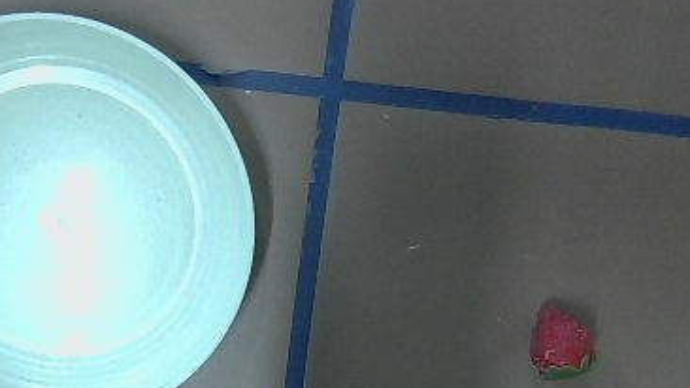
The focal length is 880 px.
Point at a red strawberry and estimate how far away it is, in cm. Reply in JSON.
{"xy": [564, 349], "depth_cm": 42.8}
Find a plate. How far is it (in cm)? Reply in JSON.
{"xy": [49, 194], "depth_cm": 43.8}
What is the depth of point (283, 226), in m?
0.445
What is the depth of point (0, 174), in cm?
43.5
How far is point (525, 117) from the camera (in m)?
0.431
